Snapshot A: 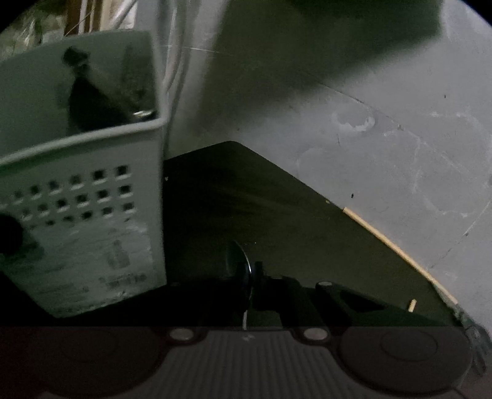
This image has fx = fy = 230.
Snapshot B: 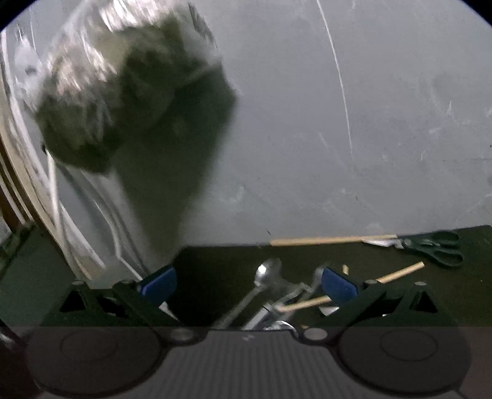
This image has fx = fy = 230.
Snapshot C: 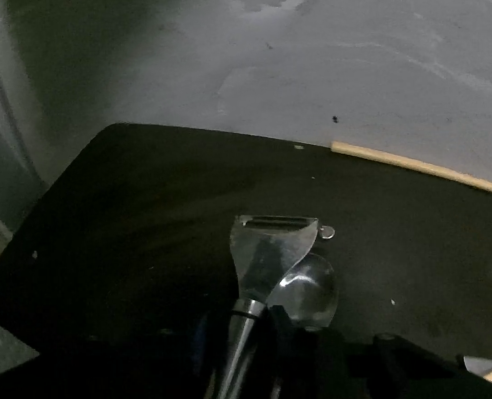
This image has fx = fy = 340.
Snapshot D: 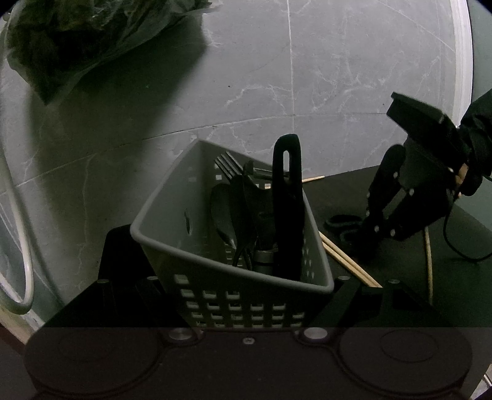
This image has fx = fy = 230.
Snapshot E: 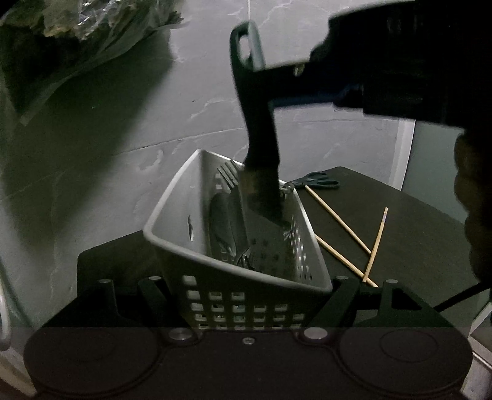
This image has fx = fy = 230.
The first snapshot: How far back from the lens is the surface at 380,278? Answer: 22.8 cm.
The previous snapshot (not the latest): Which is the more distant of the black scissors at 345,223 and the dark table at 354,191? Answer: The dark table.
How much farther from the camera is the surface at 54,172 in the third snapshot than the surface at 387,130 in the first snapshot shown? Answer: 21.5 cm.
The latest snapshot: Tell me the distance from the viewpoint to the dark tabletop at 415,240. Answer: 33.0 cm.
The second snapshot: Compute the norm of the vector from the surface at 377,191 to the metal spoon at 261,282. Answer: 23.3 cm.
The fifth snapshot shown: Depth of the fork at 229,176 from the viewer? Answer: 18.5 cm.
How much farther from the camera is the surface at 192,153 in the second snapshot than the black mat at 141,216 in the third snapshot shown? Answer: 12.1 cm.
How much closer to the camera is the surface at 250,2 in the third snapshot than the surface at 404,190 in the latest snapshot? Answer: 75.7 cm.
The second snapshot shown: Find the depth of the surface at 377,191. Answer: 30.8 cm.
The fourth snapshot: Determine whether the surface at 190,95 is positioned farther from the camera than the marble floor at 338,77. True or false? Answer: False.
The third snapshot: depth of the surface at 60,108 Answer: 33.0 cm.
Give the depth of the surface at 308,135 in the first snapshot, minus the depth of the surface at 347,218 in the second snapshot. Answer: -4.9 cm.
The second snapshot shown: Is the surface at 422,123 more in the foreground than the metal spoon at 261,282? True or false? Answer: True.
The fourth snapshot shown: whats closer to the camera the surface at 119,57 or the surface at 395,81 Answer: The surface at 119,57.
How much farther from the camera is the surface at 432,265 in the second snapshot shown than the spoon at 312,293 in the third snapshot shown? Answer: 11.9 cm.
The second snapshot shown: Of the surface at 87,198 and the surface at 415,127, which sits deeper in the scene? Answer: The surface at 87,198.
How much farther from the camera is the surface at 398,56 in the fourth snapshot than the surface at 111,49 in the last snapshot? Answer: 23.1 cm.
